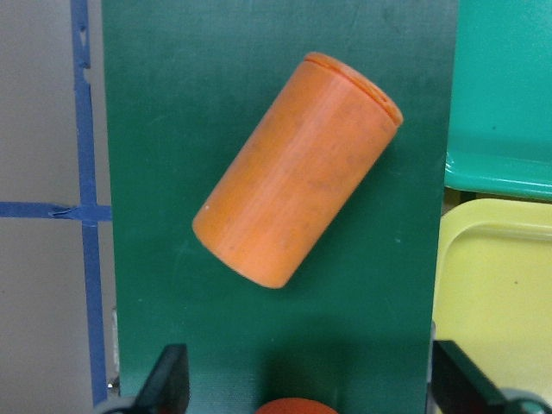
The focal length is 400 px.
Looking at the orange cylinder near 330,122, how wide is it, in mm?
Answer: Best guess: 42 millimeters.
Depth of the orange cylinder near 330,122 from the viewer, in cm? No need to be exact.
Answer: Somewhere near 13 centimeters.
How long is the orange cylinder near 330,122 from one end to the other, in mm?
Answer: Around 79 millimeters, longest side.
